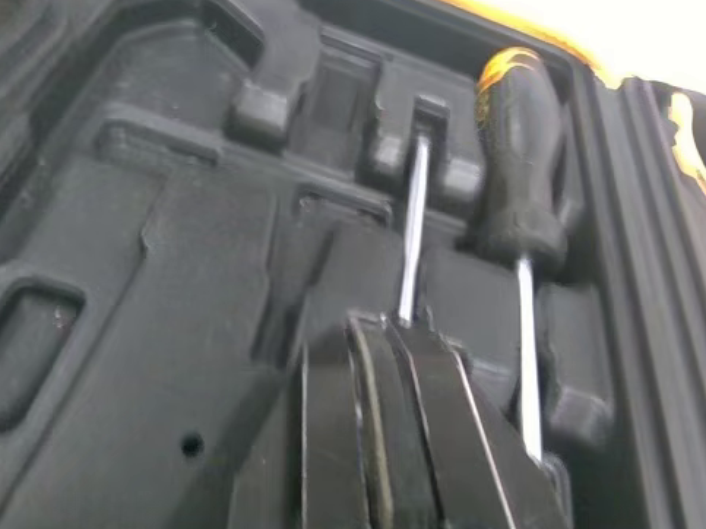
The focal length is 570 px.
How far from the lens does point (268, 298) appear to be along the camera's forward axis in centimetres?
11.5

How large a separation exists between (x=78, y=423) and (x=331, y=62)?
13.6cm

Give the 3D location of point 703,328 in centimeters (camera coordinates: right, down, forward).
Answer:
(8.5, 1.5, 14.2)

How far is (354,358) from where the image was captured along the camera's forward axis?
0.080 metres

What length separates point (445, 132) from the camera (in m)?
0.167

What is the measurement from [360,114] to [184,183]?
0.067 meters

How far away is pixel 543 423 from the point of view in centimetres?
12.0

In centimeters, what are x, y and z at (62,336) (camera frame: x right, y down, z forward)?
(-5.2, 1.3, 10.1)

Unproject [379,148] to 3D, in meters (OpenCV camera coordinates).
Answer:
(0.007, -0.031, 0.154)

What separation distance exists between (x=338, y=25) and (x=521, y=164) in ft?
0.278

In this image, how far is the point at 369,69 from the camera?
191 mm

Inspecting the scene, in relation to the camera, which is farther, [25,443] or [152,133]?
[152,133]

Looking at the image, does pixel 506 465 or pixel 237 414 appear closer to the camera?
pixel 506 465

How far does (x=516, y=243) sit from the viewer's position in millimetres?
143

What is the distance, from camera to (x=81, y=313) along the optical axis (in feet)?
0.334

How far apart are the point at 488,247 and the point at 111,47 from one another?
10.9 cm

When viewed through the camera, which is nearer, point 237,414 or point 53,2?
point 237,414

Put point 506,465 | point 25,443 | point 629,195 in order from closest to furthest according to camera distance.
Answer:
point 506,465, point 25,443, point 629,195

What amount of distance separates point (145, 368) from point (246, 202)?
4.6 cm

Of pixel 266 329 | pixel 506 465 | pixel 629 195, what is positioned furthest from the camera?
pixel 629 195

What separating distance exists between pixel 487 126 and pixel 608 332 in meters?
0.071

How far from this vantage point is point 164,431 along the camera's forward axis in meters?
0.091

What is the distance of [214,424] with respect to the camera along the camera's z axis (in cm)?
9.3
